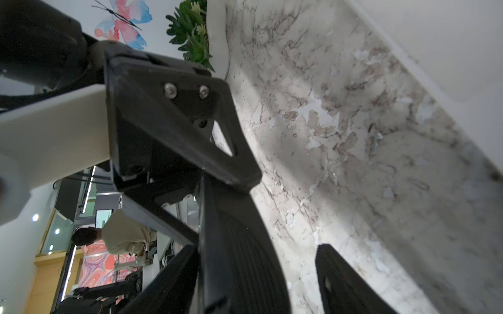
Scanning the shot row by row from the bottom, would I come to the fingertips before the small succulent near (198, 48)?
Yes.
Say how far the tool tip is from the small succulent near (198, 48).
27.8 centimetres from the fingertips.
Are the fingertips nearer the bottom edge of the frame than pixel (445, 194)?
Yes.
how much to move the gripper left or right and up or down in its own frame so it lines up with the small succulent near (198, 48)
Move the gripper 8.5 centimetres to the left and 10.5 centimetres up.
